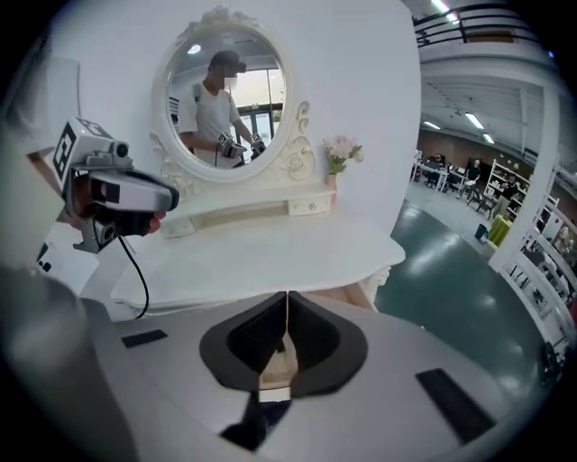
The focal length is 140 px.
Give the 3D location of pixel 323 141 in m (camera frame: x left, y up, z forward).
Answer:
(-0.133, 0.345, 0.475)

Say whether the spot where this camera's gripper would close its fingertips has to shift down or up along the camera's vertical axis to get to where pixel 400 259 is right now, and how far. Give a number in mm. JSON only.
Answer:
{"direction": "down", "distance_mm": 31}

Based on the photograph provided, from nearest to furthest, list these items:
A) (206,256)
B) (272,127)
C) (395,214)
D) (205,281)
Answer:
(205,281)
(206,256)
(272,127)
(395,214)

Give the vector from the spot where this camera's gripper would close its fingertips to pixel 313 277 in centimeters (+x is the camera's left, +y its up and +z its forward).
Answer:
(-6.2, -5.9, 19.7)

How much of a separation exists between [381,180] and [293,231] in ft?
1.94

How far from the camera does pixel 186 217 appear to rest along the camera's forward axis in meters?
0.42

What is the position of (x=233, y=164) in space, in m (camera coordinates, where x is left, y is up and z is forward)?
(0.220, 0.252, 0.484)

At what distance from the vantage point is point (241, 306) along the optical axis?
0.08m

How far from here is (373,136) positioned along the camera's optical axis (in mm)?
498

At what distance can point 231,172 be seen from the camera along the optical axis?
18.99 inches

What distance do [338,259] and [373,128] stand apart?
0.60m

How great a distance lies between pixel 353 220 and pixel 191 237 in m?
0.61

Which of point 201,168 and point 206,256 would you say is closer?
point 206,256

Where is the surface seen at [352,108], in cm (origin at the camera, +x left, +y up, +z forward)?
(-25.7, 48.7, 41.6)

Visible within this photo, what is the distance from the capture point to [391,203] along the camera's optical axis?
75.1cm

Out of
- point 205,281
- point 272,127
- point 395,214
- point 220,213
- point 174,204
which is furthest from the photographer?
point 395,214

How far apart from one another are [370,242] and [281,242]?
27.1 cm

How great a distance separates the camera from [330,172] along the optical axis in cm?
52.6

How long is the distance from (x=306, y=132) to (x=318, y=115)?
8.1cm

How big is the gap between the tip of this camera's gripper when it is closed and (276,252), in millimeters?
272

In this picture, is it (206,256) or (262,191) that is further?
(262,191)

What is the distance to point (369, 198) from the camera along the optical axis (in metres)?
0.68

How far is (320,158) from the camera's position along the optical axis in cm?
51.3

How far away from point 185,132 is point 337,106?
596 millimetres

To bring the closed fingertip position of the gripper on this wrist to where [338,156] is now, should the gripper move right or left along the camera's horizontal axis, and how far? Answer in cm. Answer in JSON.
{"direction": "right", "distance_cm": 17.5}

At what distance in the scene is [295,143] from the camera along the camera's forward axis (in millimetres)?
464
